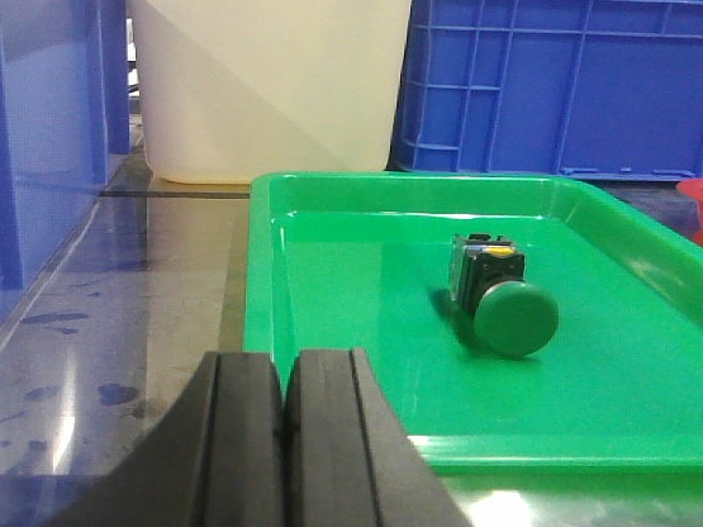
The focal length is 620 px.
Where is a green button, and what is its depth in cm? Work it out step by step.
Position in the image: (518, 313)
Edge pixels: (481, 301), (552, 336)
Apparent span = √((552 - 481)² + (336 - 301)²) = 79 px
True span ≈ 3.6 cm
Depth = focal length · true span / apparent span = 620 · 3.6 / 79 = 28.3 cm
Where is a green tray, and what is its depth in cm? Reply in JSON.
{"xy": [350, 261], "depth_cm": 40.3}
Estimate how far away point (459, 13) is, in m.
0.53
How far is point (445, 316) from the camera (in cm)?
33.5
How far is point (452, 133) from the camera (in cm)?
57.1
